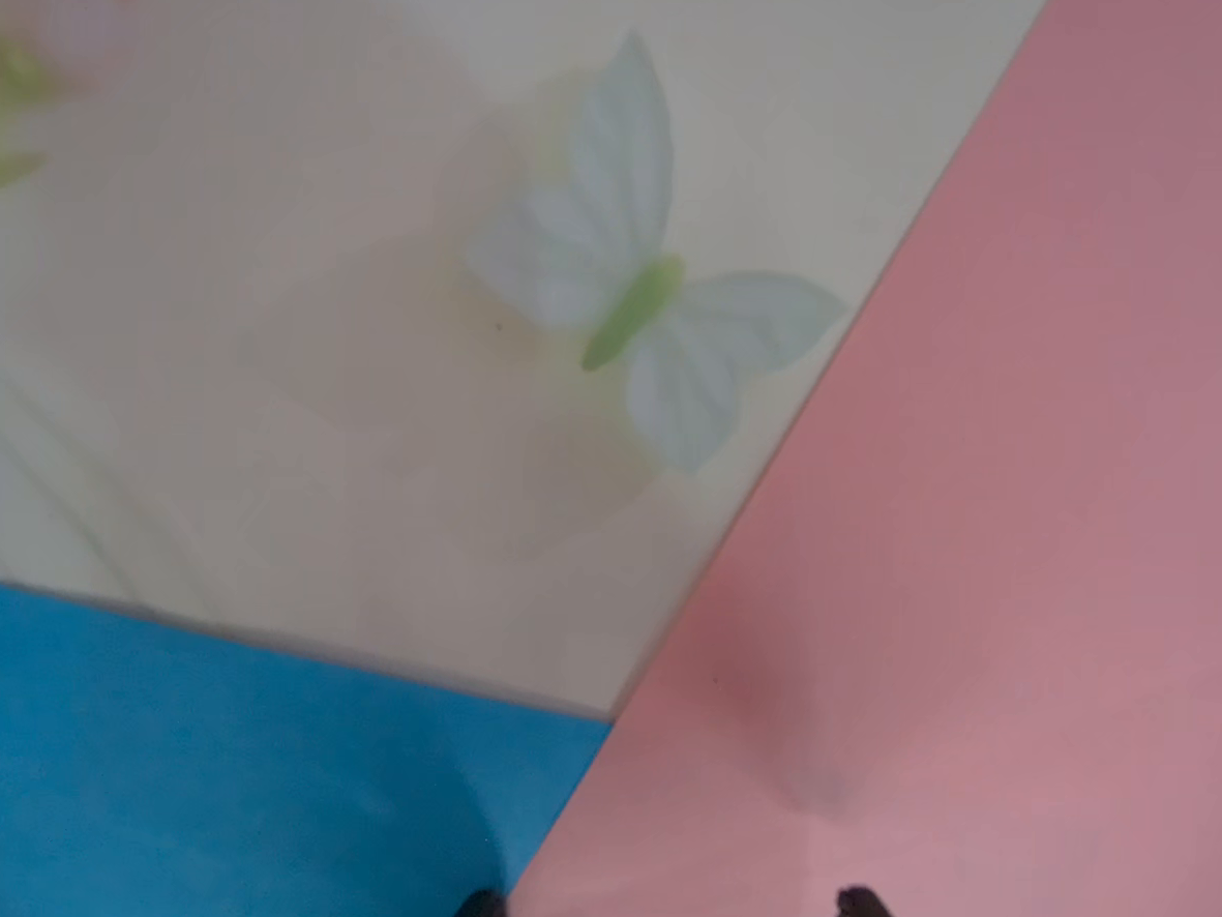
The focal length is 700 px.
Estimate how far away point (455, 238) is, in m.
0.081
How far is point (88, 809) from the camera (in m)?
0.083
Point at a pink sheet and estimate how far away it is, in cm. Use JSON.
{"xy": [1214, 512], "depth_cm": 11.8}
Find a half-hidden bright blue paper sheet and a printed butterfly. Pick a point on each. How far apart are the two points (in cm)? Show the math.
Half-hidden bright blue paper sheet: at (96, 857), depth ≈ 8.4 cm
Printed butterfly: at (572, 254), depth ≈ 8.4 cm
Gap in the image plane ≈ 8.9 cm
Depth gap = 8.4 - 8.4 = 0.0 cm
Total distance = √(gap in the image plane² + depth gap²) = √(8.9² + 0.0²) = 8.9 cm
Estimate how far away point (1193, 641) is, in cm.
12.3
